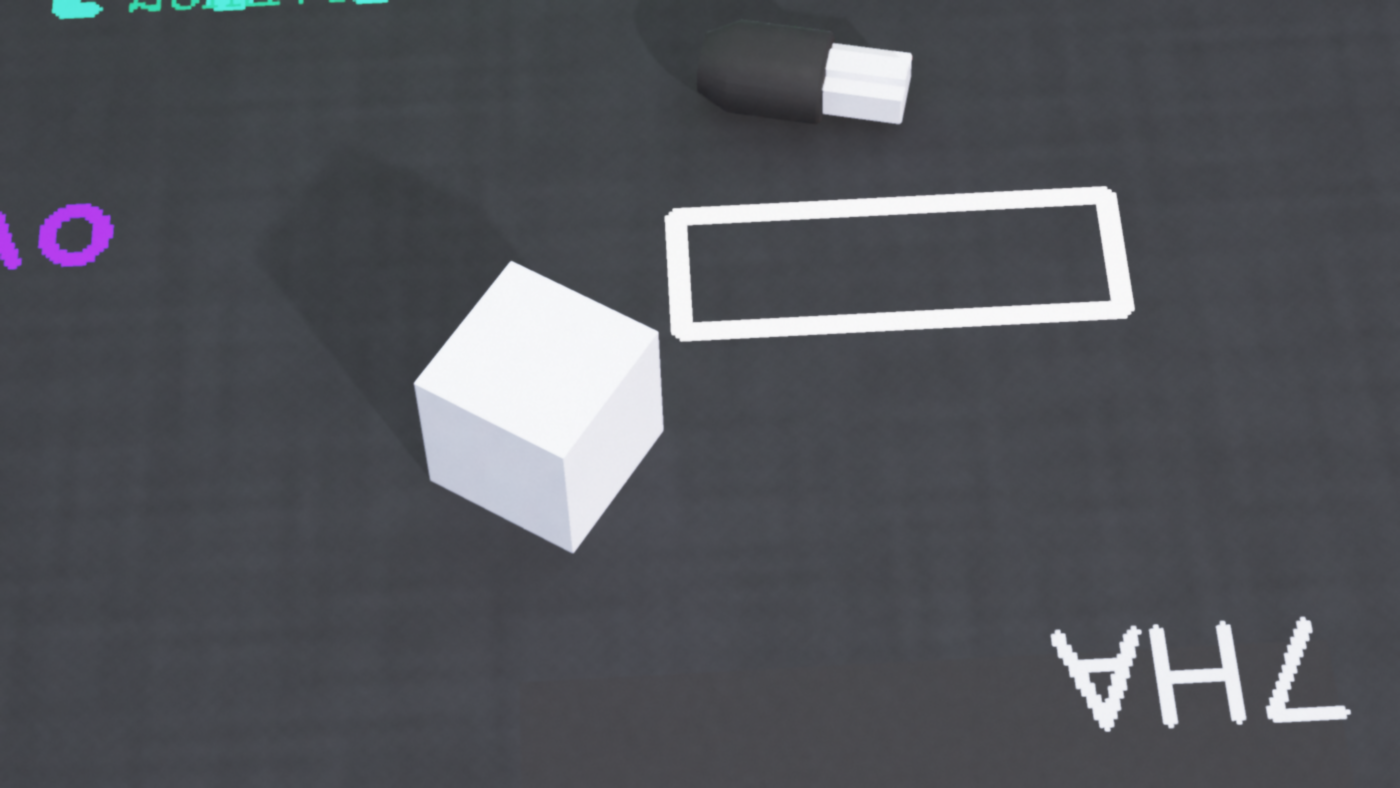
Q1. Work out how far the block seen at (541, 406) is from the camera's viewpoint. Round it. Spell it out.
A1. fifty-one centimetres

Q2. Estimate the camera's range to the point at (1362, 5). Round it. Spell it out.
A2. fifty-nine centimetres

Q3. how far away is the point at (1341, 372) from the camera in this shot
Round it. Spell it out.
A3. fifty-five centimetres

